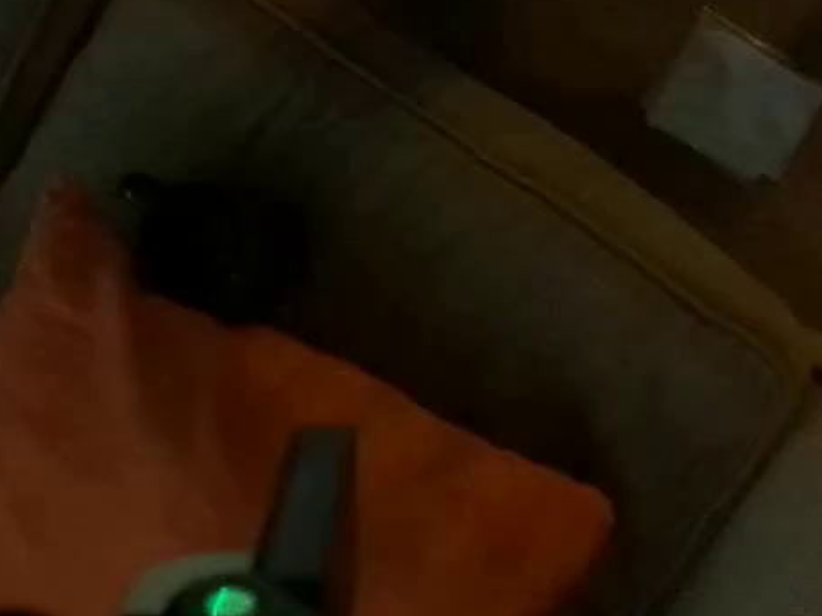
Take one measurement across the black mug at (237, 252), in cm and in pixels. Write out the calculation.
True size ≈ 11.9 cm
Edges: (131, 245), (308, 257)
Size in the image = sqrt((308 - 131)^2 + (257 - 245)^2) = 177 px
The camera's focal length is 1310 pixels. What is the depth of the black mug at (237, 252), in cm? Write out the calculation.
Distance from the camera = focal length * true size / size in the image = 1310 * 11.9 / 177 = 88.1 cm
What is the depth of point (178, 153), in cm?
91.3
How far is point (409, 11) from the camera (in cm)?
131.7
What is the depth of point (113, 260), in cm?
80.6
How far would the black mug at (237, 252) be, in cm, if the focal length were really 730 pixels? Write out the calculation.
Distance from the camera = focal length * true size / size in the image = 730 * 11.9 / 177 = 49.1 cm
